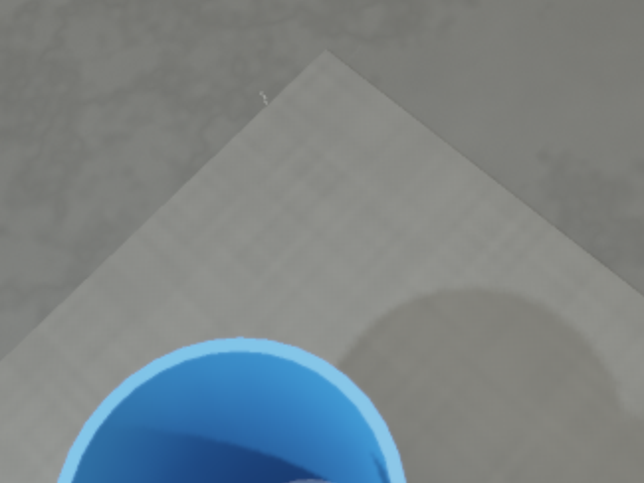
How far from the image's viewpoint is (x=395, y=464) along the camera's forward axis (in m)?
0.230

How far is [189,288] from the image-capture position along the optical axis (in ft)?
1.205

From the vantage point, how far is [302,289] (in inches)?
14.21

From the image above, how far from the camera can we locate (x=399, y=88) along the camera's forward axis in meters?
0.384

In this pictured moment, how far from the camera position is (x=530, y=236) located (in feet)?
1.166

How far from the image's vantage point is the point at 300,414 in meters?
0.278

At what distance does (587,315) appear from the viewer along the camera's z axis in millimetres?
343

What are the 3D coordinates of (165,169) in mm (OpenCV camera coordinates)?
(-55, -25, 386)

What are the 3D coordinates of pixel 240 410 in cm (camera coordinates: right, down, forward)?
(-2.0, 4.2, 27.8)

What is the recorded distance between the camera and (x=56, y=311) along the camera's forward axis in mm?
371

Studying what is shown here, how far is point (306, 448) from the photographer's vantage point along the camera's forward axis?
12.03 inches
